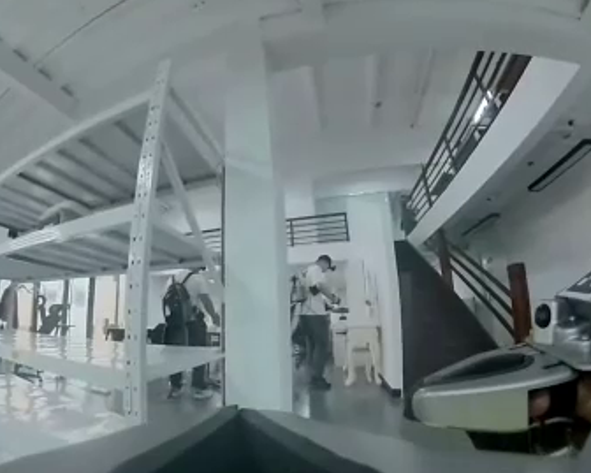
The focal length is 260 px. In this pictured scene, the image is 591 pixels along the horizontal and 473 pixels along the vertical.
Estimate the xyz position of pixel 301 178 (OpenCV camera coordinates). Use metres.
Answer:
(0.181, -1.558, 7.138)

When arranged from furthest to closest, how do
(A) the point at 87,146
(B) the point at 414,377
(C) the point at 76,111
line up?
(B) the point at 414,377 → (C) the point at 76,111 → (A) the point at 87,146

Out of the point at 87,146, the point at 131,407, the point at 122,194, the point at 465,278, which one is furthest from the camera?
the point at 465,278

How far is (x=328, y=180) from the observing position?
7389 millimetres

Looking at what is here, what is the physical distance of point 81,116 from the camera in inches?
66.73

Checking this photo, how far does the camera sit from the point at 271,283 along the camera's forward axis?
3.170 feet

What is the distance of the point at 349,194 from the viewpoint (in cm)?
725.7

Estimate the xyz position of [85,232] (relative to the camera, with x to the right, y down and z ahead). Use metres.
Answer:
(-0.611, -0.026, 0.630)

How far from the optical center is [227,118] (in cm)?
121.3

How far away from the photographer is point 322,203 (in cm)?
732.2

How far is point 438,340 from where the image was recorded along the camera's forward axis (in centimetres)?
328.6

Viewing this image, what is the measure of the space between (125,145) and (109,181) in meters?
0.36

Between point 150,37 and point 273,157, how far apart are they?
1.30 m

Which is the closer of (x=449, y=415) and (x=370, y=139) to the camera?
(x=449, y=415)

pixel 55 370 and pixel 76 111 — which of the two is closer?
pixel 55 370

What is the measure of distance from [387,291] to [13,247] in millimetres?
3113

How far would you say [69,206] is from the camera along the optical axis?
0.91 meters

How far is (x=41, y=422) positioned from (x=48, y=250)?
0.86 metres

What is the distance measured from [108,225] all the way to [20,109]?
7.283 ft

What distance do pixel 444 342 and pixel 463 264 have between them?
1514 mm

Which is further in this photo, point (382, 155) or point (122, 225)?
point (382, 155)

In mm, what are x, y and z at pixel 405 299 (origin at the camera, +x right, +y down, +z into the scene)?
(1198, 657, 2770)

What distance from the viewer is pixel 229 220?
3.469ft
